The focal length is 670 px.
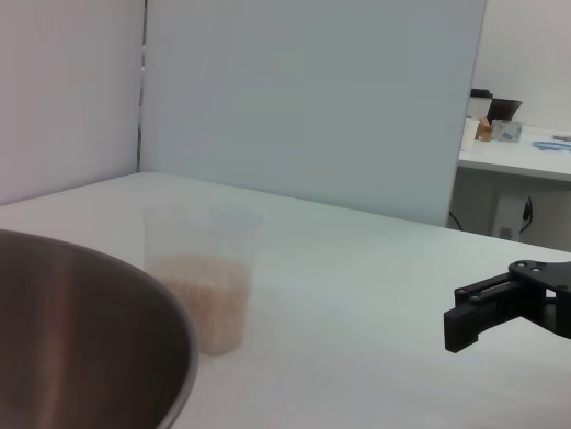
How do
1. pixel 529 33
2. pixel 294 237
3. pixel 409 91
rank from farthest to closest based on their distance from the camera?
pixel 529 33
pixel 409 91
pixel 294 237

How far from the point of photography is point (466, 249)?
660 mm

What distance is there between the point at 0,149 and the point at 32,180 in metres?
0.055

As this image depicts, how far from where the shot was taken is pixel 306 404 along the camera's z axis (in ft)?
1.145

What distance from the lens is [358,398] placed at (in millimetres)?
359

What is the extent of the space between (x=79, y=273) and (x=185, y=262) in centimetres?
5.7

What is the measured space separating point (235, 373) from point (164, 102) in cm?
51.6

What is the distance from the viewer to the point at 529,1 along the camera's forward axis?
2151 millimetres

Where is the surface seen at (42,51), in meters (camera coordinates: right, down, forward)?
(-0.233, -0.157, 0.649)

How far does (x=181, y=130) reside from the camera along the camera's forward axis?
0.822 m

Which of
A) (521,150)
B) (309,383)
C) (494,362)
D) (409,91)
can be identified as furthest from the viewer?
(521,150)

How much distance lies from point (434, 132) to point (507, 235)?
978 millimetres

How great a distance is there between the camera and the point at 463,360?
0.419m

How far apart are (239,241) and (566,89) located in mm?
2081

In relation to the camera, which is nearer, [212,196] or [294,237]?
[294,237]

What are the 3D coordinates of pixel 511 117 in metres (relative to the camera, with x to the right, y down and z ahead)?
(0.709, -0.304, 2.096)

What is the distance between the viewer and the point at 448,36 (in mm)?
698

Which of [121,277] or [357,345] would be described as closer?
[121,277]

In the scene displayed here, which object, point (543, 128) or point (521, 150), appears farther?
point (543, 128)

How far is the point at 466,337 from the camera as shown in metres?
0.311

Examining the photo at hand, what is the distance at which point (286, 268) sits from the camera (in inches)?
21.76

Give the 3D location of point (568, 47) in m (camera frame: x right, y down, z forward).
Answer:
(0.906, -0.535, 2.143)

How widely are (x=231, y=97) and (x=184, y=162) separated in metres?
0.105
